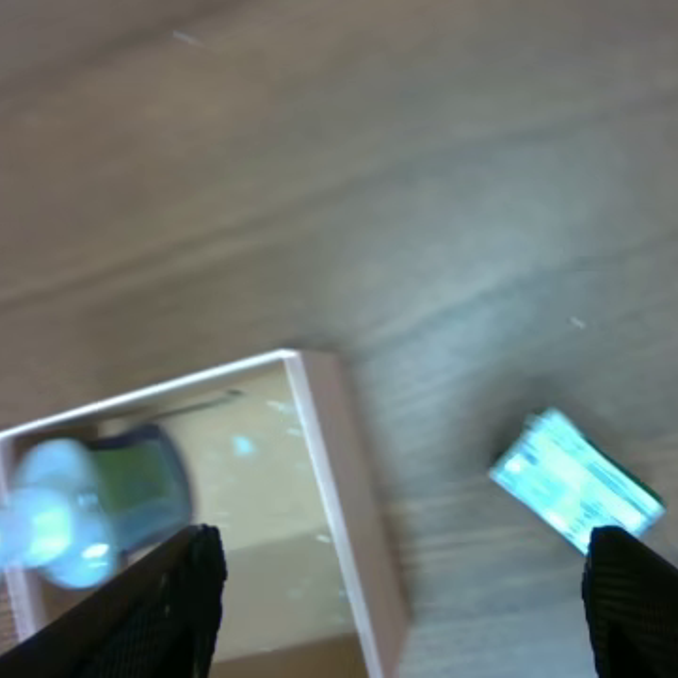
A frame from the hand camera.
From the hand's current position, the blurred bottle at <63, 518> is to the left.
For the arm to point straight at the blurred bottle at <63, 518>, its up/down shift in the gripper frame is 146 mm down.
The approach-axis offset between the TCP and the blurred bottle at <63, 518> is 174 mm.
